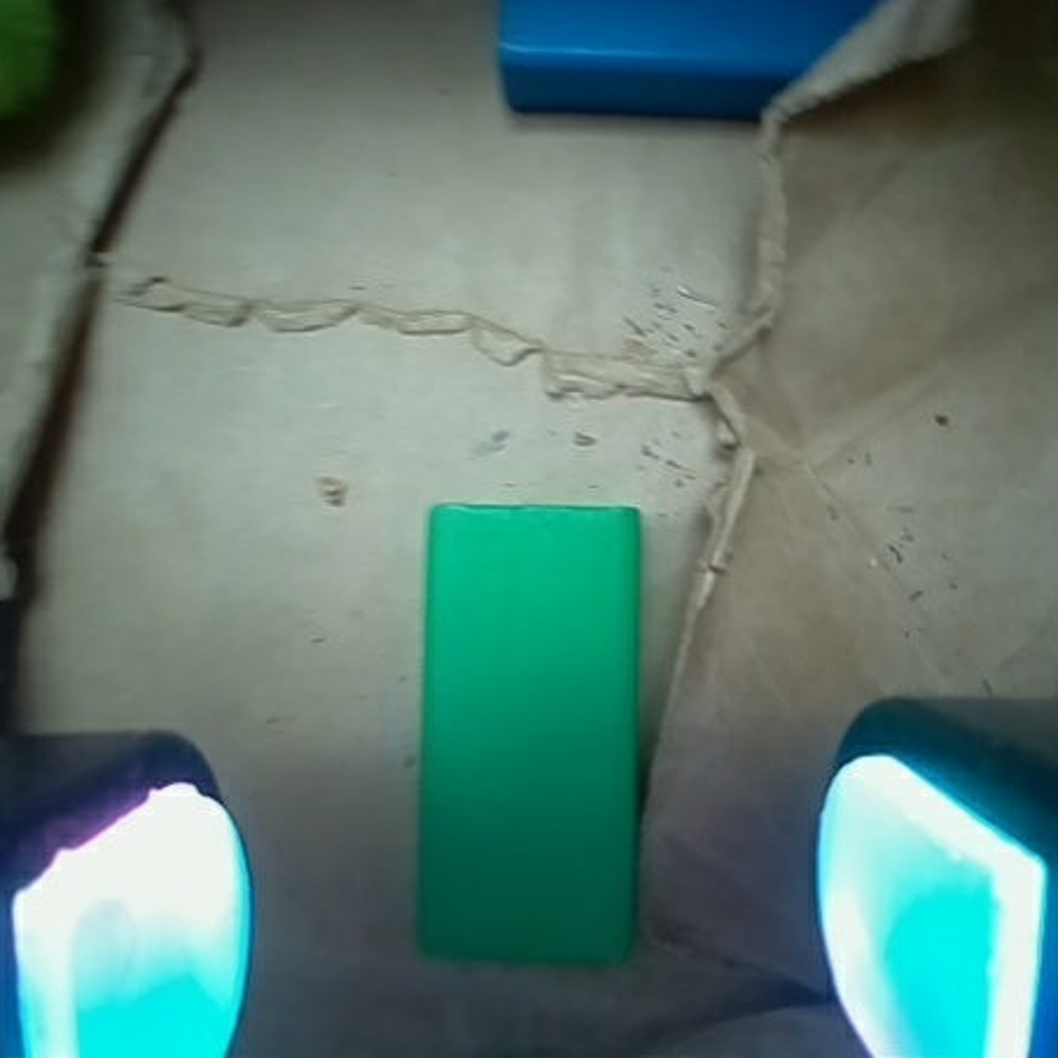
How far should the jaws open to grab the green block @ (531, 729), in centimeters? 2.9
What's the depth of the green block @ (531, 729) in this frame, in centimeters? 10.2
